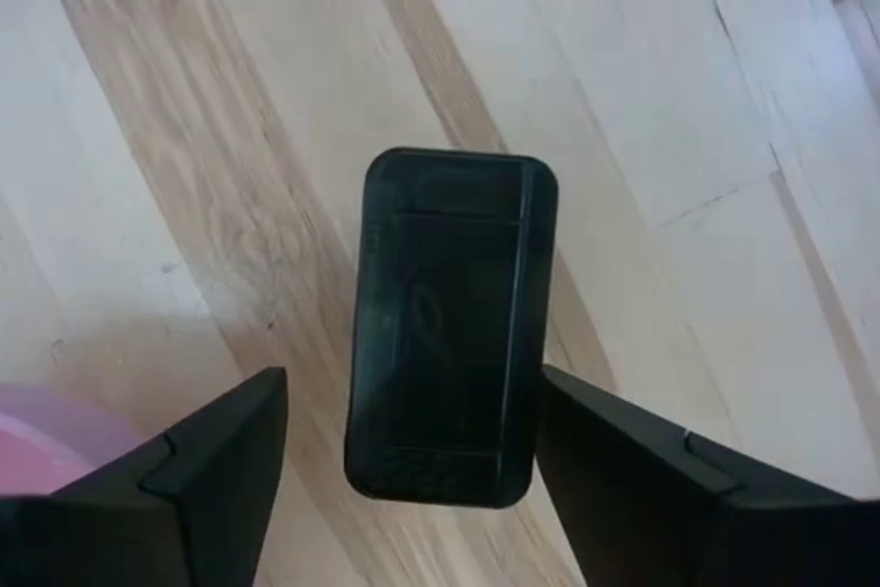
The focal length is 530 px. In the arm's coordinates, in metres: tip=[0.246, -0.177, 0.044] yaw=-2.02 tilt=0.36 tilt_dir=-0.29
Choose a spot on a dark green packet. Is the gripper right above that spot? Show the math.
Dark green packet: at (448, 328)
Going straight down, the gripper lands at: (415, 390)
Offset right in the picture: about 0.004 m
Offset up in the picture: about 0.014 m
Picture right, in the arm's axes = (cos(yaw), sin(yaw)) = (cos(-2.02), sin(-2.02)) = (-0.434, -0.901)
Picture up, in the arm's axes = (-sin(yaw), cos(yaw)) = (0.901, -0.434)
Move = offset right * picture right + offset up * picture up = 0.004 * (-0.434, -0.901) + 0.014 * (0.901, -0.434) = (0.011, -0.010) m
New position = tip + move = (0.246, -0.177) + (0.011, -0.010) = (0.257, -0.187) m
Distance to move = sqrt(0.011^2 + (-0.010)^2) = 0.015 m
Lined up (within 0.02 m)? 0.015 < 0.02, so yes
